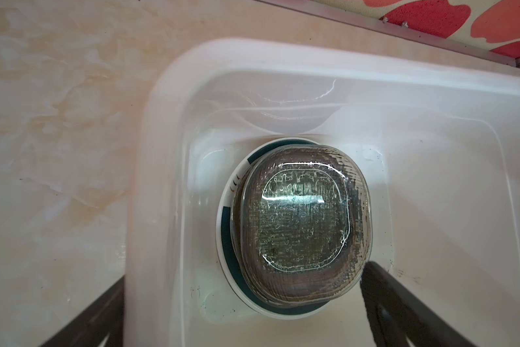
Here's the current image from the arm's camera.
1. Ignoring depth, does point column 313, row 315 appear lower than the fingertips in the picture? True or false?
true
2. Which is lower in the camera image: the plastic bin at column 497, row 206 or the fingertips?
the fingertips
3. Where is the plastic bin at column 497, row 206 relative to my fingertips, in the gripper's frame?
right by 246 millimeters, down by 62 millimeters, forward by 109 millimeters
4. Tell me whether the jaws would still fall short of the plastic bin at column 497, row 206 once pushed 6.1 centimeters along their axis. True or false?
true
